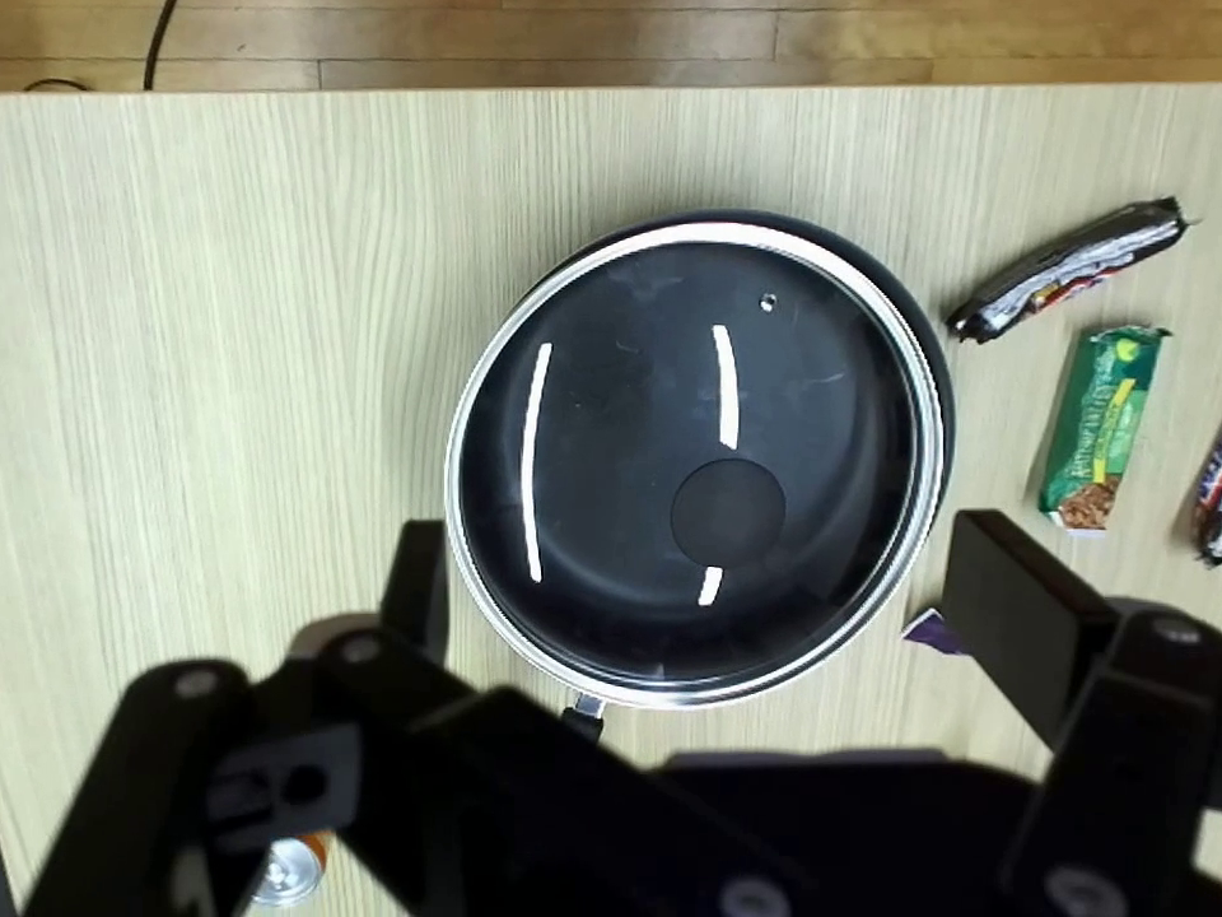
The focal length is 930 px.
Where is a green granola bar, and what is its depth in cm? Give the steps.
Position in the image: (1116, 354)
Endpoints: (1064, 527), (1127, 326)
Apparent span = √((1127 − 1064)² + (527 − 326)²) = 211 px
Physical span ≈ 12.7 cm
Distance = focal length × physical span ÷ apparent span = 930 × 12.7 ÷ 211 = 56.0 cm
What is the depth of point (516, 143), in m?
0.511
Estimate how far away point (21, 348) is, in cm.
53.3
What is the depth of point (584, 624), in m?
0.576
